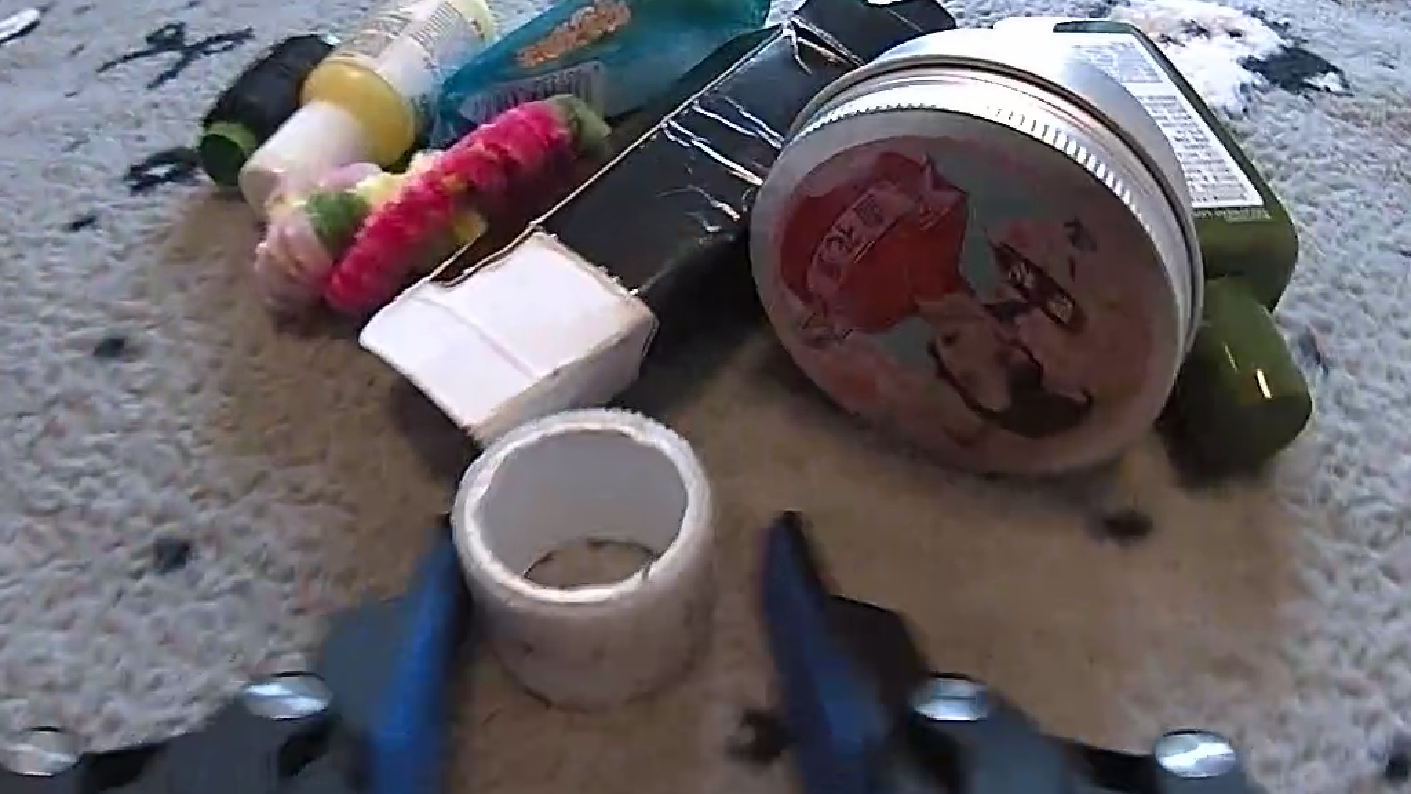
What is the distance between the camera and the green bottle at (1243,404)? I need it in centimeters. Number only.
10.4

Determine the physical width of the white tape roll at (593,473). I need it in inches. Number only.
1.2

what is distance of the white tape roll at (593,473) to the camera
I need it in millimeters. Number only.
117

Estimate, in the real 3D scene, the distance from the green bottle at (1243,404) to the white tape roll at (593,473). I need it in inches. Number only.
4.0

